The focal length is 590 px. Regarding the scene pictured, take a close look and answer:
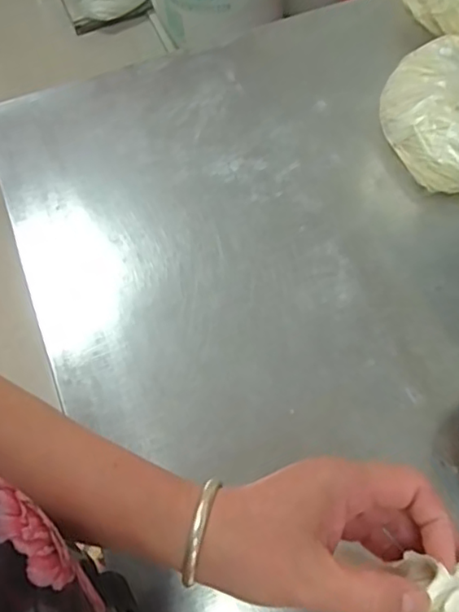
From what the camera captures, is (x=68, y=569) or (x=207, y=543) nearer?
(x=68, y=569)

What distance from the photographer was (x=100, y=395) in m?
0.599

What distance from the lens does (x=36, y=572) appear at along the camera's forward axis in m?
0.228

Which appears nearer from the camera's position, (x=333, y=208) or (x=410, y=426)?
(x=410, y=426)

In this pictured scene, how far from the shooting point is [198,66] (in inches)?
30.56

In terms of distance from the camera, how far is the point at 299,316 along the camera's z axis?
0.644 metres

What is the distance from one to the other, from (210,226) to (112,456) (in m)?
0.417

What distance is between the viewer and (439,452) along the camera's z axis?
59.3 cm

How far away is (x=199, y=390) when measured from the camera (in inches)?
24.06

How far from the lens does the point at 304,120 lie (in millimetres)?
749

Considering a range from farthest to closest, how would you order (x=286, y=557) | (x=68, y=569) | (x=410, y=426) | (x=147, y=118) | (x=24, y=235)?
(x=147, y=118)
(x=24, y=235)
(x=410, y=426)
(x=286, y=557)
(x=68, y=569)

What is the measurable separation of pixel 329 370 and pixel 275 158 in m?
0.270

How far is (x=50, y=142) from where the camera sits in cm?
74.0

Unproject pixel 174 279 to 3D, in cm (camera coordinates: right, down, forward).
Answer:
(-6.2, -3.1, 65.8)

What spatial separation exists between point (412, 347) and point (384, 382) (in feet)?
0.167

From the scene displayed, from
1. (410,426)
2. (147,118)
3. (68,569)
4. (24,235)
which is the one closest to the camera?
(68,569)

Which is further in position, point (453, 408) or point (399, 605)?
point (453, 408)

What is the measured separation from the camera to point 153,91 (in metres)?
0.763

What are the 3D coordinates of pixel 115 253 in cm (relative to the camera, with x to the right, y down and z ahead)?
(-13.0, -6.0, 66.3)

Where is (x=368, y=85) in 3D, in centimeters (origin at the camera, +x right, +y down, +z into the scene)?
(18.2, -29.2, 77.6)

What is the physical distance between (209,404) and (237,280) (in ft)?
0.459

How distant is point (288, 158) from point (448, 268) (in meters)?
0.226

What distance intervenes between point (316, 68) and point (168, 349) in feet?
1.439
